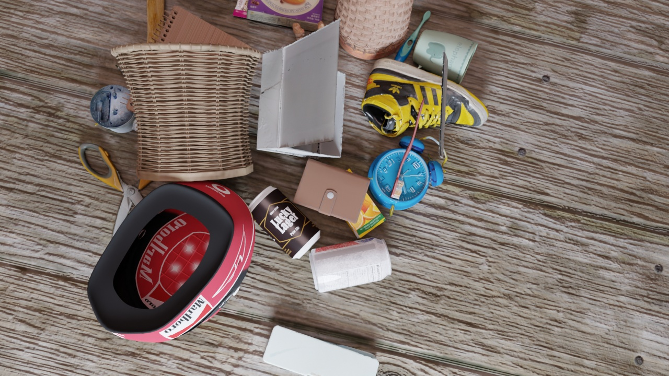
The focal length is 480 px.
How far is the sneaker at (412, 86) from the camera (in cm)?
89.8
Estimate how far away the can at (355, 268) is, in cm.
85.5
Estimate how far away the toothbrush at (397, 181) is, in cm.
85.0
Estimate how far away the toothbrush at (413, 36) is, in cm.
95.9
